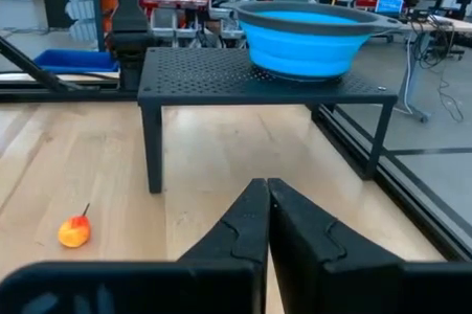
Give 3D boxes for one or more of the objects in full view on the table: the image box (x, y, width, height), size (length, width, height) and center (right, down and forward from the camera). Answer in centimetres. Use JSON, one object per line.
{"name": "orange toy fruit", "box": [58, 210, 33, 38], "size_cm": [3.0, 2.2, 2.2], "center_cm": [-16.8, 8.1, 35.5]}

